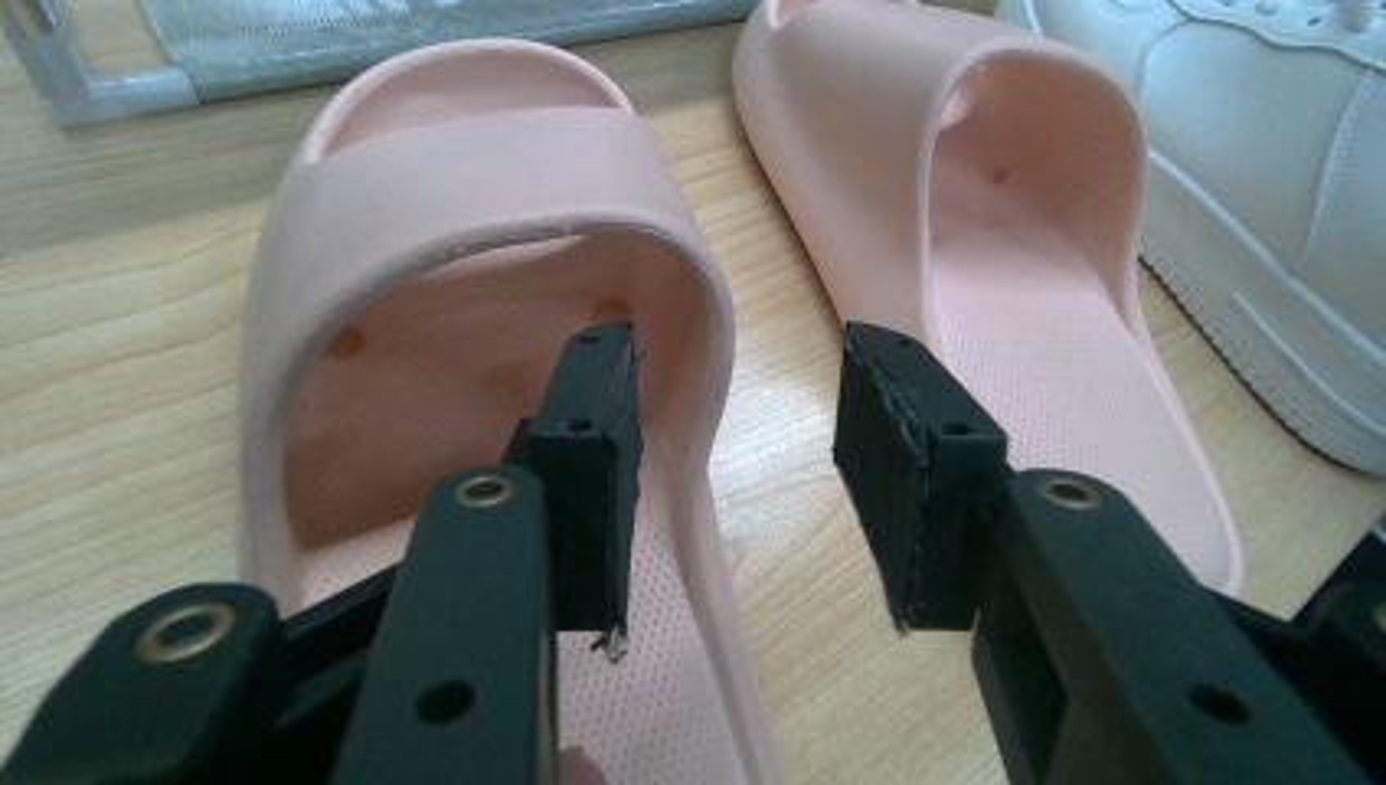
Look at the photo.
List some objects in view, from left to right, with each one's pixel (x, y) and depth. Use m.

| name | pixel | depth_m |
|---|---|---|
| pink slide sandal | [426, 260] | 0.112 |
| pink slide sandal | [962, 184] | 0.260 |
| white shoe | [1266, 119] | 0.244 |

